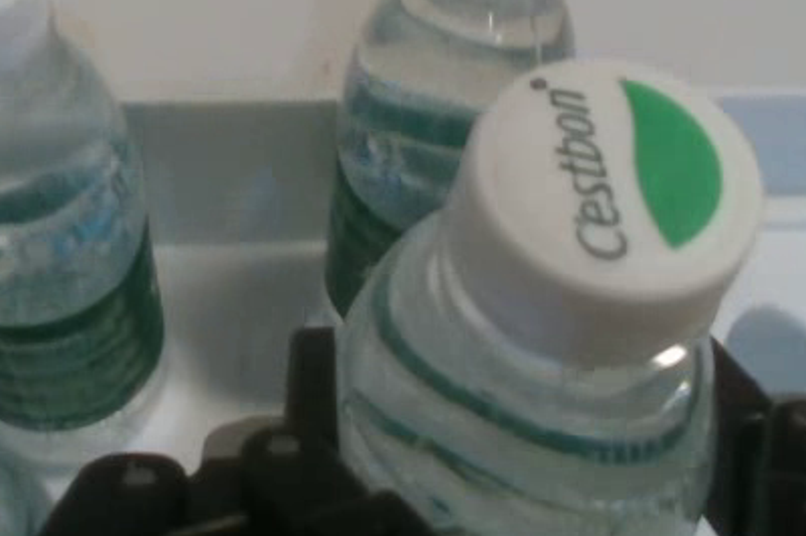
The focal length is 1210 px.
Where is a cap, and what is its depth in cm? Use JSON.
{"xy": [601, 218], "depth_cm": 13.6}
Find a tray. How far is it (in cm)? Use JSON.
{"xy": [238, 172], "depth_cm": 39.1}
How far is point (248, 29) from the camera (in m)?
0.492
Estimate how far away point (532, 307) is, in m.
0.137
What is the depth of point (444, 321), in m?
0.150
